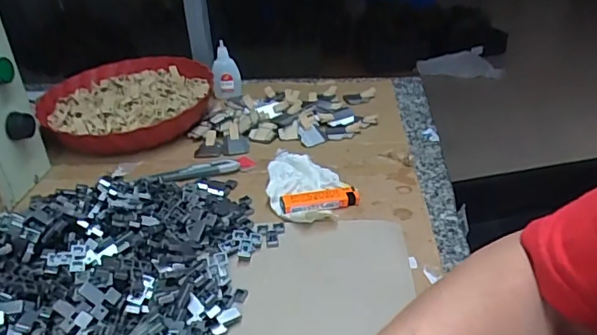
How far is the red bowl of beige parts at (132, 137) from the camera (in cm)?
75.6
